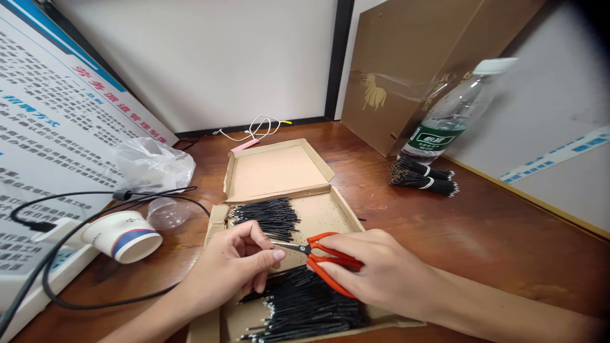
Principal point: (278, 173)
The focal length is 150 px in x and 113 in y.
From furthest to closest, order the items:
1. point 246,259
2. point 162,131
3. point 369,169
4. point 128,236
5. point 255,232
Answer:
point 162,131, point 369,169, point 128,236, point 255,232, point 246,259

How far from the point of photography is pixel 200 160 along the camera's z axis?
0.47 meters

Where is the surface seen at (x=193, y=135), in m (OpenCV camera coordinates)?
(-0.355, -0.210, 0.642)

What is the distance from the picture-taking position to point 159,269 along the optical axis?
0.738 ft

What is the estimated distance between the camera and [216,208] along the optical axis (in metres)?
0.27

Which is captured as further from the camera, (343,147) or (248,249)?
(343,147)

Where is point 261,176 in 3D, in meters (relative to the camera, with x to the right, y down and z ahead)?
(-0.039, 0.007, 0.343)

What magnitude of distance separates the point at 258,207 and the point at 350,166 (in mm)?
251

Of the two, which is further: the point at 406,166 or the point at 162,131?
the point at 162,131

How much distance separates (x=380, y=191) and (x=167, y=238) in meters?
0.41

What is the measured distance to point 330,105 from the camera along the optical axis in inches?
22.26

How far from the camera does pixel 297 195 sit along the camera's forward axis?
0.974 feet

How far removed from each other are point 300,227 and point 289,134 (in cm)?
43.1

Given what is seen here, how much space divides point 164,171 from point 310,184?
0.991 feet

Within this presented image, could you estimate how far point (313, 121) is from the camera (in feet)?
2.02

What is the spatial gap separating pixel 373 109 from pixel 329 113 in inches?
8.47

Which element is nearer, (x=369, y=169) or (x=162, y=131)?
(x=369, y=169)

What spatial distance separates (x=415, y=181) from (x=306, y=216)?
8.34 inches

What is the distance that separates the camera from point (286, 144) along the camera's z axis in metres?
0.45

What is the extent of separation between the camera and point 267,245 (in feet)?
0.58

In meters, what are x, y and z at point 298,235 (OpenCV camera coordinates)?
(0.032, 0.128, 0.241)

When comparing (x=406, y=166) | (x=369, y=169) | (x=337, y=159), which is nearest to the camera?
(x=406, y=166)

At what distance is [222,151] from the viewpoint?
0.51m
